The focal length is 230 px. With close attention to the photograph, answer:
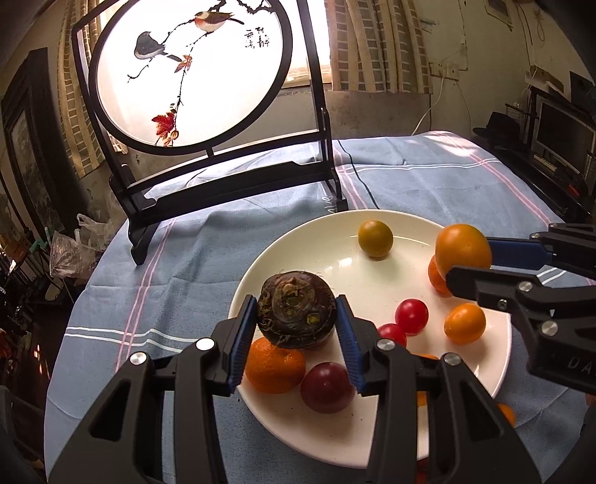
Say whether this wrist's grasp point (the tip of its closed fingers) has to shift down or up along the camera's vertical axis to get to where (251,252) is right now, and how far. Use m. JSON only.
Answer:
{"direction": "up", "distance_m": 0.025}

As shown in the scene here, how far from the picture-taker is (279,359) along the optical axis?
0.461 ft

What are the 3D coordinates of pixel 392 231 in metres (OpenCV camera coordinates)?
(0.114, -0.016, 0.250)

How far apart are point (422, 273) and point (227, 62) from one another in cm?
35.4

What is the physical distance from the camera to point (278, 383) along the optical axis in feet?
0.45

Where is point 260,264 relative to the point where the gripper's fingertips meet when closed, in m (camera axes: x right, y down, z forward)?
(-0.034, -0.015, 0.097)

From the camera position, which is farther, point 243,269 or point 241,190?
point 241,190

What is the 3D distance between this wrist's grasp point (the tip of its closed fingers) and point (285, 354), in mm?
43

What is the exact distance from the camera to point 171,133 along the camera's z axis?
266 millimetres

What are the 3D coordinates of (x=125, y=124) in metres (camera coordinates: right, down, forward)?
(-0.246, -0.175, 0.230)

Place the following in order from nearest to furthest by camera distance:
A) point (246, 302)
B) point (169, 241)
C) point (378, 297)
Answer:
point (246, 302) → point (378, 297) → point (169, 241)

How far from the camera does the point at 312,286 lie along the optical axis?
112 millimetres

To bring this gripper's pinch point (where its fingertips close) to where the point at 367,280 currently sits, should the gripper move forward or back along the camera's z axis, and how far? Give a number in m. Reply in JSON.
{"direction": "forward", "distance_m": 0.094}

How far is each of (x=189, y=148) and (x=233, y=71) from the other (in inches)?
5.02

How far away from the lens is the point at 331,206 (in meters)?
0.34

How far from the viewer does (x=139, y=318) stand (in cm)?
23.2

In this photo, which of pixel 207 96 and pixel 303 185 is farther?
pixel 303 185

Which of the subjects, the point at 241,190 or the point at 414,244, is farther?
the point at 241,190

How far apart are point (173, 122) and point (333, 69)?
684mm

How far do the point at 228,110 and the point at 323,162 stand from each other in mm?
161

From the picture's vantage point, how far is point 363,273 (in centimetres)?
23.2

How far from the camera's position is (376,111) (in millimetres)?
868

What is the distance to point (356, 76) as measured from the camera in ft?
2.17

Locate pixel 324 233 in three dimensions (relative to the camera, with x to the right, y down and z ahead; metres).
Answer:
(0.034, -0.013, 0.259)

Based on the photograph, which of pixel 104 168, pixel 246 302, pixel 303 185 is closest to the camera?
pixel 246 302

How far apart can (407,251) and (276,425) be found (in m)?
0.22

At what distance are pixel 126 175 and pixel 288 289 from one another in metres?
0.38
